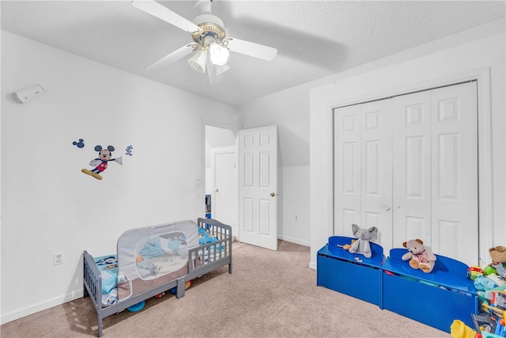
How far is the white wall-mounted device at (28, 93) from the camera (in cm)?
197.9
